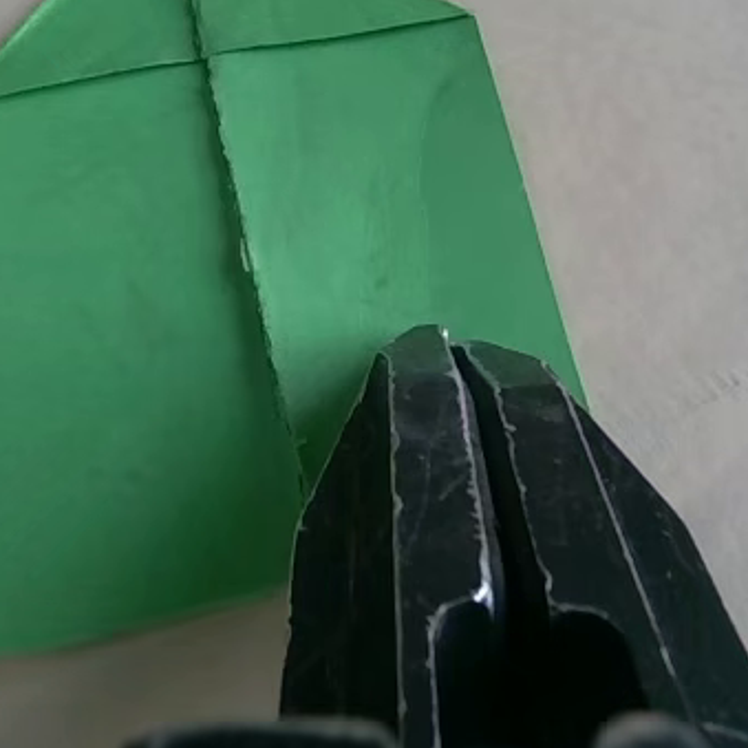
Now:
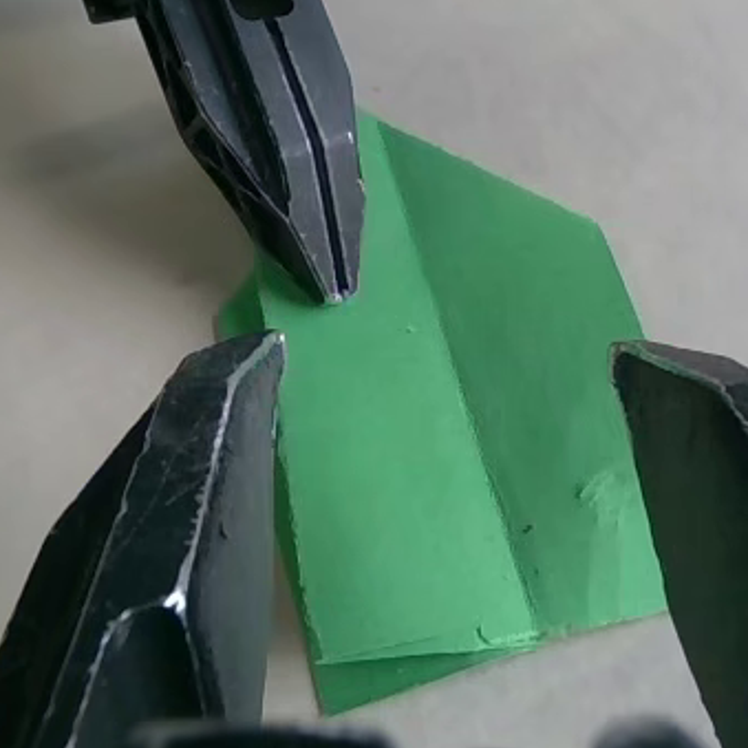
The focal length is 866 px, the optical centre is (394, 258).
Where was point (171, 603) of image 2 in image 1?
on the gripper
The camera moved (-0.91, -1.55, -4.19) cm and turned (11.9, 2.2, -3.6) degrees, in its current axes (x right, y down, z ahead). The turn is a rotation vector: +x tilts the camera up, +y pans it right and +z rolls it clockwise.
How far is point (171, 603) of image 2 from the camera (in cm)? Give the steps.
Match in image 1: it moves with the camera, so can't triangulate
Estimated depth: about 5.7 cm
